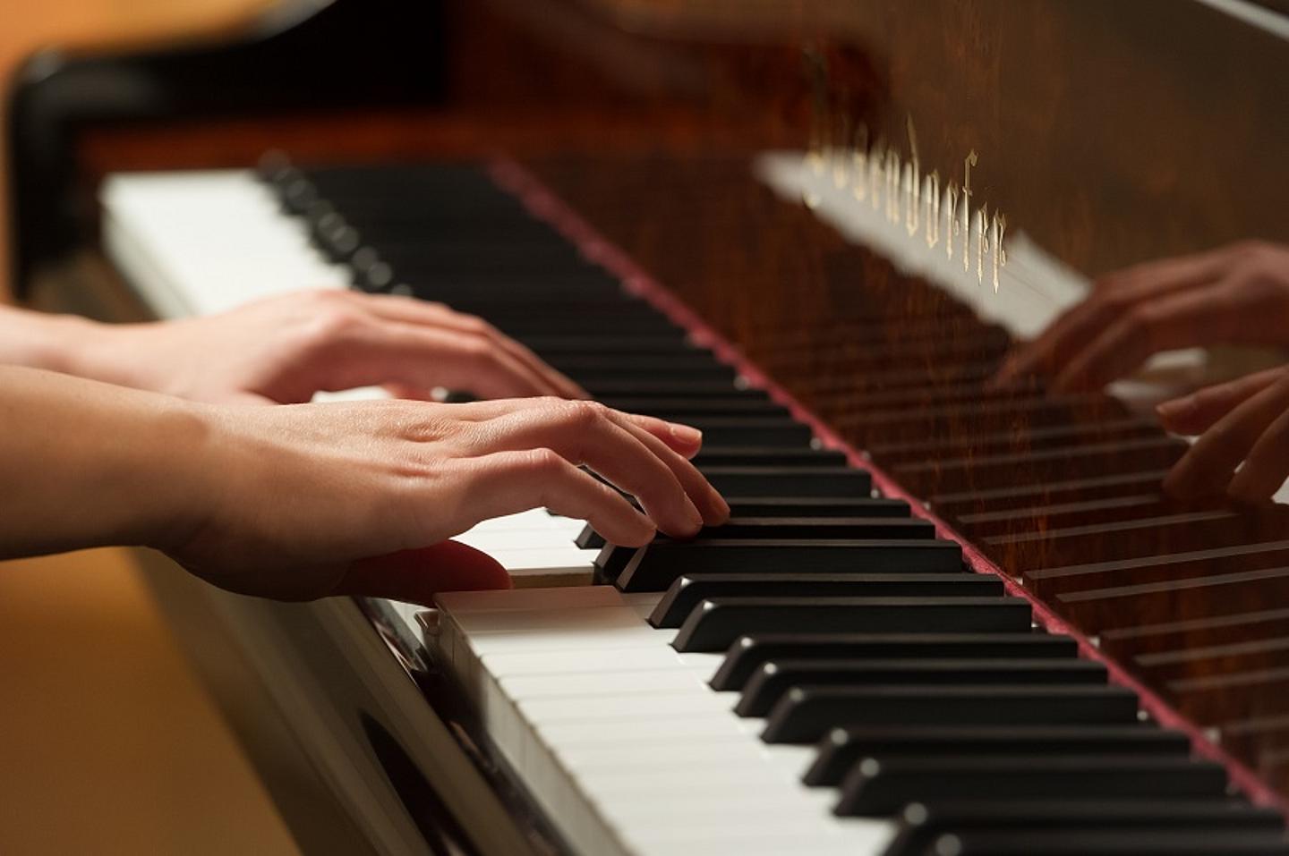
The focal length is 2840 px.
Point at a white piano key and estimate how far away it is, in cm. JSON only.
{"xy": [601, 682], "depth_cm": 70.4}
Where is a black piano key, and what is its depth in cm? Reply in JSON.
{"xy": [1024, 779], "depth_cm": 65.0}
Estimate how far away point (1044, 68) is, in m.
0.764
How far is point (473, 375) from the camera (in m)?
0.875
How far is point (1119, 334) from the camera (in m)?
0.741
